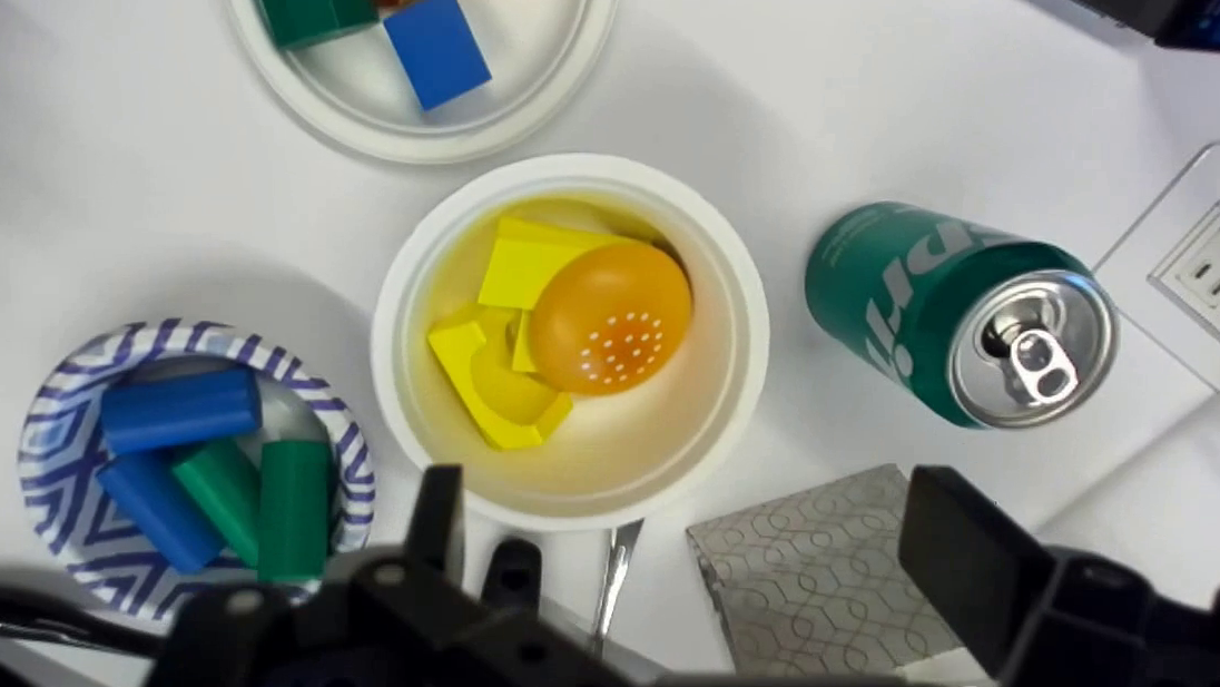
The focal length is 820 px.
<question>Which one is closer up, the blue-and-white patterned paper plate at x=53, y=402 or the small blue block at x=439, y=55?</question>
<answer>The small blue block.</answer>
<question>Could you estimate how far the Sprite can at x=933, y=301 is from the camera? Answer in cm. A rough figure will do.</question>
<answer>26 cm.</answer>
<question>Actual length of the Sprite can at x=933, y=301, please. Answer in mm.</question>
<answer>123 mm.</answer>
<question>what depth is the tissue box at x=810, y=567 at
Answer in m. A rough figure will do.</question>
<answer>0.35 m.</answer>
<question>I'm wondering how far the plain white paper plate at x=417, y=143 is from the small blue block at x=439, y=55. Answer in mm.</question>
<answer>56 mm.</answer>
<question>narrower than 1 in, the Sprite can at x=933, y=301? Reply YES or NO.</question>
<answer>NO.</answer>
